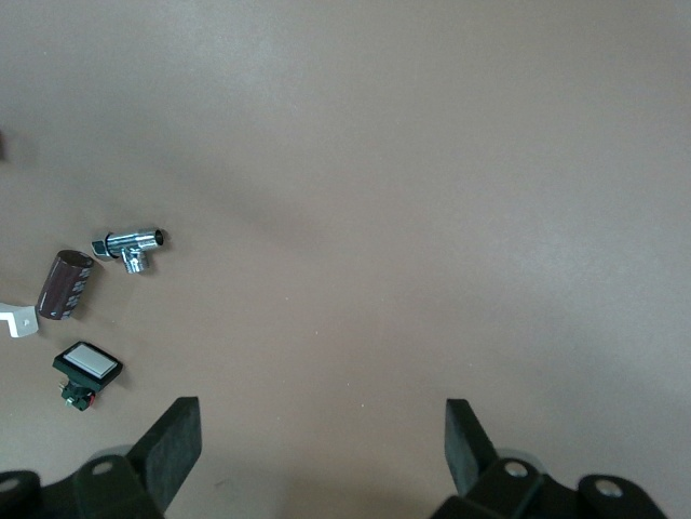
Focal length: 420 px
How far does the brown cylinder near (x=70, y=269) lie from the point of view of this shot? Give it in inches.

approx. 14.6 in

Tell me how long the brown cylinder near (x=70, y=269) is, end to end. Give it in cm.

approx. 6.7 cm

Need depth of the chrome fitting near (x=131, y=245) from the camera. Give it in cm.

approx. 37.0 cm

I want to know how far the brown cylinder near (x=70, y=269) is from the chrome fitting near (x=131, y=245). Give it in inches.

approx. 2.4 in

